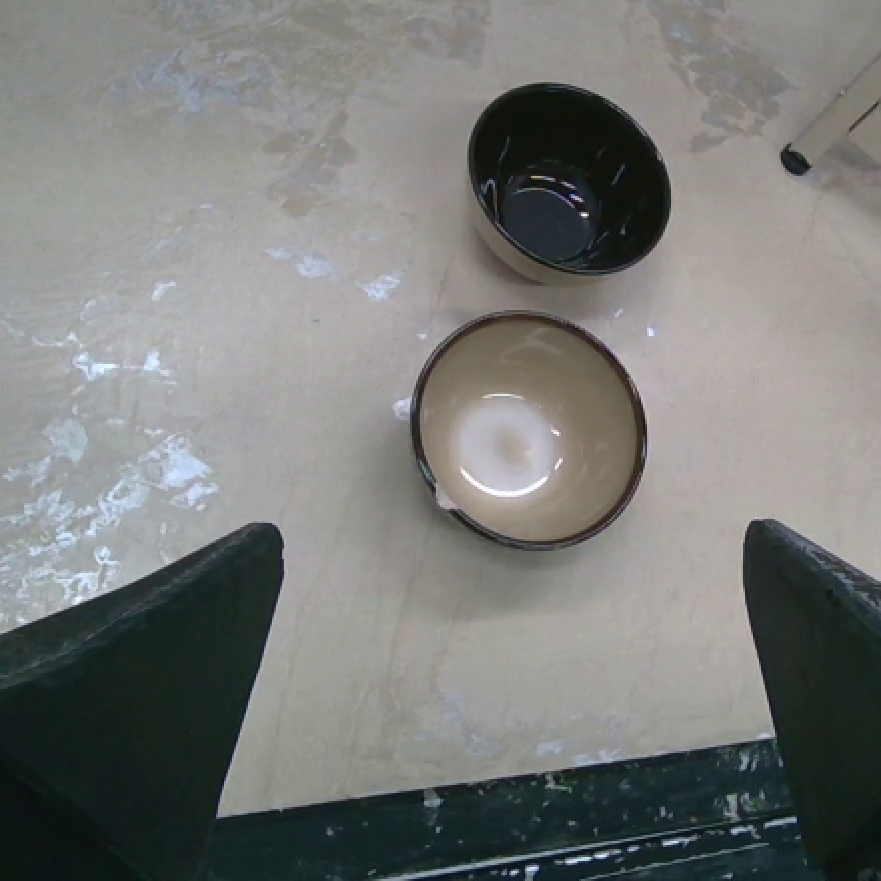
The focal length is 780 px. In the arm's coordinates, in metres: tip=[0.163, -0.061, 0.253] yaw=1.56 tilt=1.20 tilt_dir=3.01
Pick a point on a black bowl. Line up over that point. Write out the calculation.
Black bowl: pixel (569, 181)
Spot straight below the gripper: (371, 626)
Offset right in the picture ≈ 0.090 m
Offset up in the picture ≈ 0.250 m
Picture right, in the arm's axes = (cos(yaw), sin(yaw)) = (cos(1.56), sin(1.56)) = (0.011, 1.000)
Picture up, in the arm's axes = (-sin(yaw), cos(yaw)) = (-1.000, 0.011)
Move = offset right * picture right + offset up * picture up = 0.090 * (0.011, 1.000) + 0.250 * (-1.000, 0.011) = (-0.249, 0.093) m
Goal = tip + move = (0.163, -0.061) + (-0.249, 0.093) = (-0.086, 0.032) m
Distance to move = sqrt((-0.249)^2 + 0.093^2) = 0.266 m
Lined up already (within 0.02 m)? 0.266 >= 0.02, so no
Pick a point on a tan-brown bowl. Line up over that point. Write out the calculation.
Tan-brown bowl: pixel (529, 421)
Spot straight below the gripper: (371, 626)
Offset right in the picture ≈ 0.071 m
Offset up in the picture ≈ 0.105 m
Picture right, in the arm's axes = (cos(yaw), sin(yaw)) = (cos(1.56), sin(1.56)) = (0.011, 1.000)
Picture up, in the arm's axes = (-sin(yaw), cos(yaw)) = (-1.000, 0.011)
Move = offset right * picture right + offset up * picture up = 0.071 * (0.011, 1.000) + 0.105 * (-1.000, 0.011) = (-0.104, 0.072) m
Goal = tip + move = (0.163, -0.061) + (-0.104, 0.072) = (0.059, 0.011) m
Distance to move = sqrt((-0.104)^2 + 0.072^2) = 0.126 m
Lined up already (within 0.02 m)? 0.126 >= 0.02, so no
